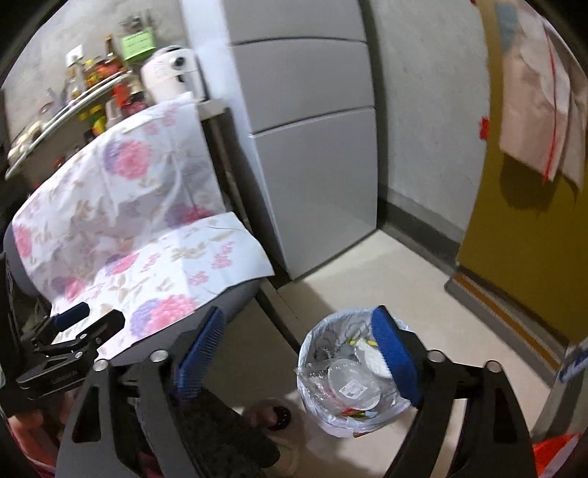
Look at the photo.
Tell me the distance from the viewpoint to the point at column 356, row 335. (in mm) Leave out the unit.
533

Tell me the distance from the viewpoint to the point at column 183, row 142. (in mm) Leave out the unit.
486

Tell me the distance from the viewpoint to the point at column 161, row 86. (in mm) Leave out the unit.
553

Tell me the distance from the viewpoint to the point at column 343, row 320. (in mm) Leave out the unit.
503

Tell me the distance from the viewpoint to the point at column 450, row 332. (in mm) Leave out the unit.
631

